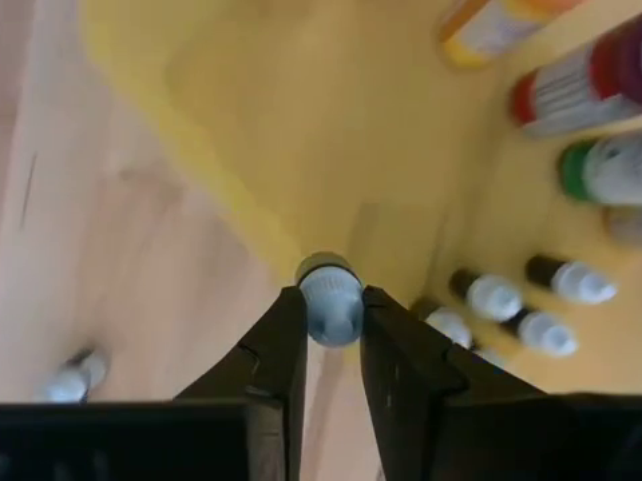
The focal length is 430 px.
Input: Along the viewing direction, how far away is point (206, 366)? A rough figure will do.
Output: 23 cm
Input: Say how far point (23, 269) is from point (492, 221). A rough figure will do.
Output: 24 cm
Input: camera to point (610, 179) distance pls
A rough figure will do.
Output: 19 cm
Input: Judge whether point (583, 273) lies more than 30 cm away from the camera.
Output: no
